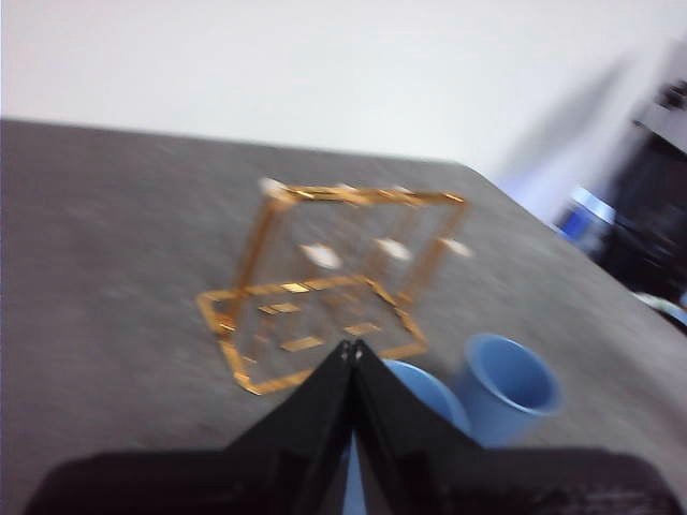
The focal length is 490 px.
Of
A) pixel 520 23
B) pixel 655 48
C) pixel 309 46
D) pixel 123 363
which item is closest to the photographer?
pixel 123 363

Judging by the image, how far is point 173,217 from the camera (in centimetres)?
58.8

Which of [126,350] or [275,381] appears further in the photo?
[275,381]

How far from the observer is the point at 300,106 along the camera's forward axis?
85.9 cm

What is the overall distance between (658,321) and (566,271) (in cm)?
17.8

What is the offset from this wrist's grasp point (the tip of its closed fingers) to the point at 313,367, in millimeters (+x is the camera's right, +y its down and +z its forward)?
(-37, 80, 345)

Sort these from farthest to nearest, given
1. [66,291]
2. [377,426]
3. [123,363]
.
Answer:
1. [66,291]
2. [123,363]
3. [377,426]

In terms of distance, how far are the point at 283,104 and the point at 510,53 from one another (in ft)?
1.694

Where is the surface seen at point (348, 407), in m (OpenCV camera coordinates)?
(-0.001, 0.035, 0.115)

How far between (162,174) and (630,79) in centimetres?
126.4

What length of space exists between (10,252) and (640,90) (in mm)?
1552

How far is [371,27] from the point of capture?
0.821 meters

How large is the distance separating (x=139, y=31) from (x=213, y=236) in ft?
0.980

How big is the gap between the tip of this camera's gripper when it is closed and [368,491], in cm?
3.8

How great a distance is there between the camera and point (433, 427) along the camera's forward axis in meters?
0.085

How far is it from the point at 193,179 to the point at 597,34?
988mm

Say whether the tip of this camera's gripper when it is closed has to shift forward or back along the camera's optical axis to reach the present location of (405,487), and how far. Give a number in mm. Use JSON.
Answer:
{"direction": "back", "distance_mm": 64}

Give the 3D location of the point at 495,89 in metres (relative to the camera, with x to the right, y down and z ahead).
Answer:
(0.319, -0.375, 1.086)

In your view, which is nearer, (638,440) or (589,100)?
(638,440)

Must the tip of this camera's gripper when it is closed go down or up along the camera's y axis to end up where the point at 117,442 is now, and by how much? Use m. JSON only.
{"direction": "down", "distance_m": 0.105}

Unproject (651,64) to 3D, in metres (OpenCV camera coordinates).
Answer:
(0.809, -0.523, 1.321)

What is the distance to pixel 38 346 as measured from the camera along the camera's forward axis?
38.6cm

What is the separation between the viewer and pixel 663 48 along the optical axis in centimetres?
129.8

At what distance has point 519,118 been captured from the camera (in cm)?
120.1

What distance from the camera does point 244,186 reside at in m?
0.713

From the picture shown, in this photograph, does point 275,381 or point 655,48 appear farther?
point 655,48

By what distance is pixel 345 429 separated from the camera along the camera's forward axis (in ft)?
0.373
